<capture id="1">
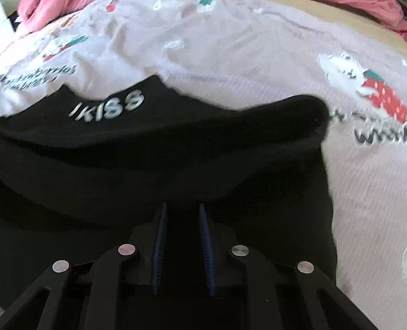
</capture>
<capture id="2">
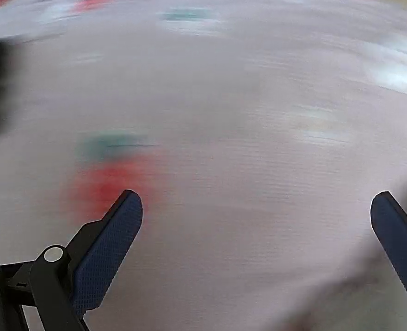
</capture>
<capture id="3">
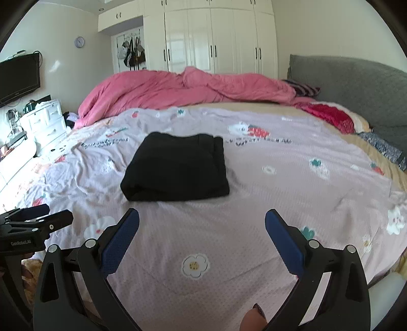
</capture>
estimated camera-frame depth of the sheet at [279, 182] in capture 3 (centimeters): 29
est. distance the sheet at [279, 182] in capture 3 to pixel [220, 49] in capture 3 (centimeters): 273
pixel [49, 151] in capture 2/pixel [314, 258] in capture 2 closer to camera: pixel [314, 258] in capture 2
